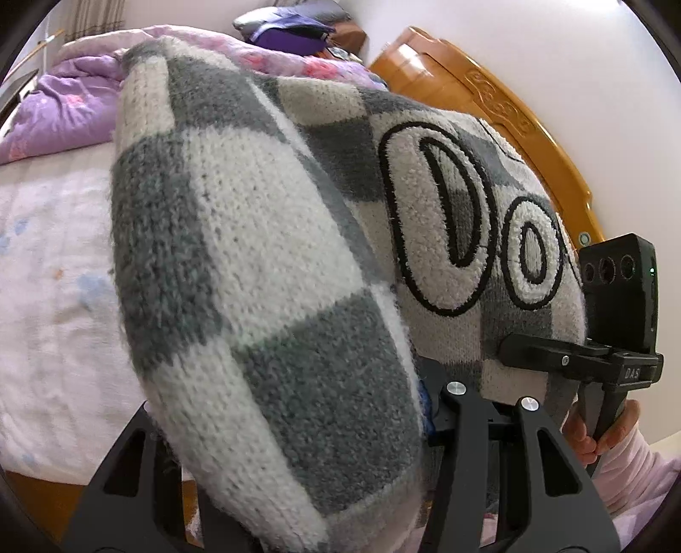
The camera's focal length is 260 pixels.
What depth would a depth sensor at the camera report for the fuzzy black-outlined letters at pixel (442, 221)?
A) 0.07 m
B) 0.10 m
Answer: B)
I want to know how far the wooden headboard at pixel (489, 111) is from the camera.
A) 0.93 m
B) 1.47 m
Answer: A)
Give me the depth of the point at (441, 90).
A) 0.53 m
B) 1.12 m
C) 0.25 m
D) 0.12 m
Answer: B)
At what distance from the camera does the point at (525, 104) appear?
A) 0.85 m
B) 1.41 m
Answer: A)
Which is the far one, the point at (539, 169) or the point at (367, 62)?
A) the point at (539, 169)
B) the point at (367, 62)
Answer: B)
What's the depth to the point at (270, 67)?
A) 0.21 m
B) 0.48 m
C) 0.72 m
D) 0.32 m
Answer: C)
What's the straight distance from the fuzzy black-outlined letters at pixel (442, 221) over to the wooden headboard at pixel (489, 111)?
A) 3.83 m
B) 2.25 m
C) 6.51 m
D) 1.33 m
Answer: D)
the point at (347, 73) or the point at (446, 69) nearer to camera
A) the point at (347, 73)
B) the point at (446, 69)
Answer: A)
